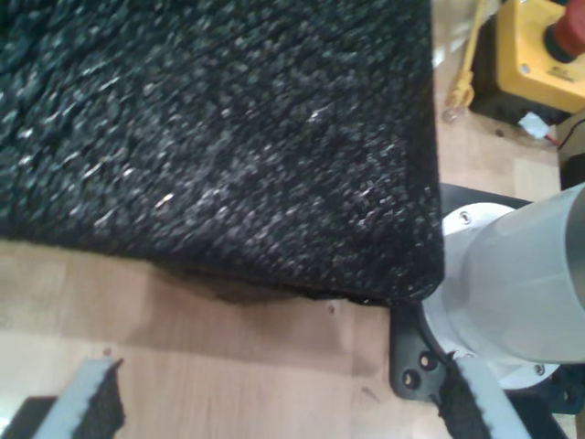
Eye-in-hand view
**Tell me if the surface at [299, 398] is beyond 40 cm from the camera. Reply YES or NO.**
NO

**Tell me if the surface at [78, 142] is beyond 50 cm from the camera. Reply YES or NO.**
NO

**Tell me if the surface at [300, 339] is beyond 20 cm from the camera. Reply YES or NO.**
YES

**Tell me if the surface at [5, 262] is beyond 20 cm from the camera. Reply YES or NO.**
YES

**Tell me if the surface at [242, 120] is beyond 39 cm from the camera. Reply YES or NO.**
NO

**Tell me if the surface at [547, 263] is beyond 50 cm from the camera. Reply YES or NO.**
NO

